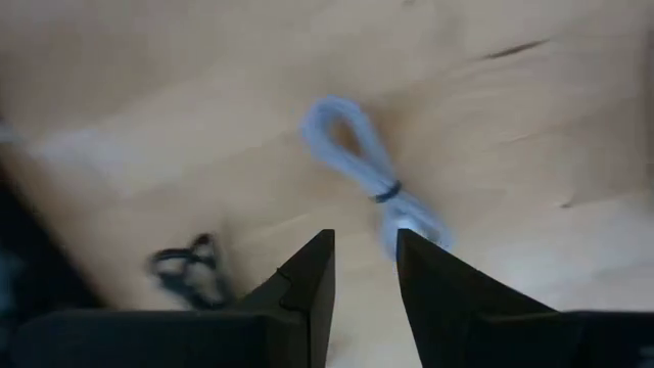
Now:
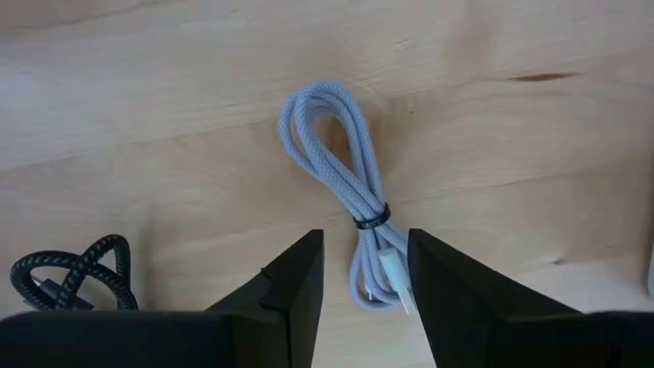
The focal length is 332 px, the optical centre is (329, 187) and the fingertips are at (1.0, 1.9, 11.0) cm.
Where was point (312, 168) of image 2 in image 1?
[331, 164]
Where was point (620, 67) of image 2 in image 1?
[587, 27]
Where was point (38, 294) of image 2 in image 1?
[164, 279]
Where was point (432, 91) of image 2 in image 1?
[422, 81]
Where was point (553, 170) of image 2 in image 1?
[544, 126]
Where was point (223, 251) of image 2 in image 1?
[282, 234]
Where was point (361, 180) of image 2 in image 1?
[373, 166]
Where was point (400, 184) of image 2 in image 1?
[409, 161]
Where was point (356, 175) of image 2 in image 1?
[368, 162]
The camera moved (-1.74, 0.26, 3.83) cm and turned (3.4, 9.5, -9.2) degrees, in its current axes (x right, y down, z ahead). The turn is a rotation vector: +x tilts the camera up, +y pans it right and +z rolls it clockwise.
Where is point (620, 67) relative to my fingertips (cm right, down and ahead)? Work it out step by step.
In image 1: (587, 27)
Lens distortion: small
Corrected for the turn = (587, 27) rotated by (-3.4, -9.5, 9.2) degrees = (521, 99)
Disparity in x = 521 - 620 = -99 px
Pixels from centre = 521 - 329 = 192 px
Depth = (focal length · move right - pixels from centre · move ahead) / disparity = (332 · (-1.74) - 192 · 3.83) / (-99) = (-577.68 - 735.36) / (-99) = -1313.04 / (-99) = 13.3 cm
Right of the camera = (x - centre x) · depth / focal length = (620 - 329) · 13.3 / 332 = 11.7 cm
Down from the camera = (y - centre y) · depth / focal length = (67 - 187) · 13.3 / 332 = -4.8 cm
From the fingertips = (right, down, depth) - fingertips = (11.7, -4.8, 13.3) - (1.0, 1.9, 11.0) = (10.7, -6.7, 2.3) cm
Would the fingertips close on that exact spot? no
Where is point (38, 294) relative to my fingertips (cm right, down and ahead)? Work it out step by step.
In image 1: (164, 279)
Lens distortion: small
Corrected for the turn = (164, 279) rotated by (-3.4, -9.5, 9.2) degrees = (68, 276)
Disparity in x = 68 - 38 = 30 px
Pixels from centre = 68 - 329 = -261 px
Depth = (focal length · move right - pixels from centre · move ahead) / disparity = (332 · (-1.74) - (-261) · 3.83) / 30 = (-577.68 - (-999.63)) / 30 = 421.95 / 30 = 14.1 cm
Right of the camera ≈ -12.6 cm
Down from the camera ≈ 4.6 cm
From the fingertips = (right, down, depth) - fingertips = (-12.6, 4.6, 14.1) - (1.0, 1.9, 11.0) = (-13.6, 2.7, 3.1) cm
Would the fingertips close on that exact spot? no
